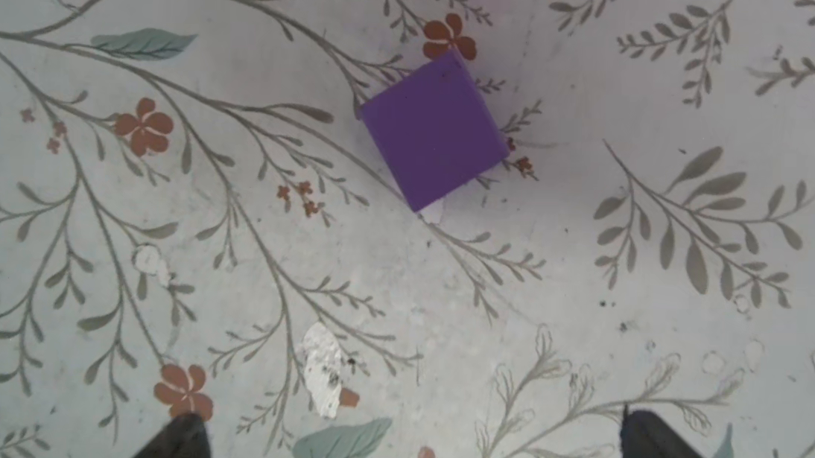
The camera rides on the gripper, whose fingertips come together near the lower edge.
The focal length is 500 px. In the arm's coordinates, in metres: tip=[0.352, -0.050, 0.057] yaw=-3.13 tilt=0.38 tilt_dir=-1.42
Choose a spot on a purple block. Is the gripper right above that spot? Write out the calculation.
Purple block: pixel (435, 133)
Where the gripper would land: (427, 321)
Error right in the picture: about 0.002 m
Error up in the picture: about 0.053 m
Picture right, in the arm's axes = (cos(yaw), sin(yaw)) = (cos(-3.13), sin(-3.13)) = (-1.000, -0.012)
Picture up, in the arm's axes = (-sin(yaw), cos(yaw)) = (0.012, -1.000)
Move = error right * picture right + error up * picture up = 0.002 * (-1.000, -0.012) + 0.053 * (0.012, -1.000) = (-0.001, -0.053) m
New position = tip + move = (0.352, -0.050) + (-0.001, -0.053) = (0.351, -0.103) m
Distance to move = sqrt((-0.001)^2 + (-0.053)^2) = 0.053 m
Lined up (within 0.02 m)? 0.053 >= 0.02, so no
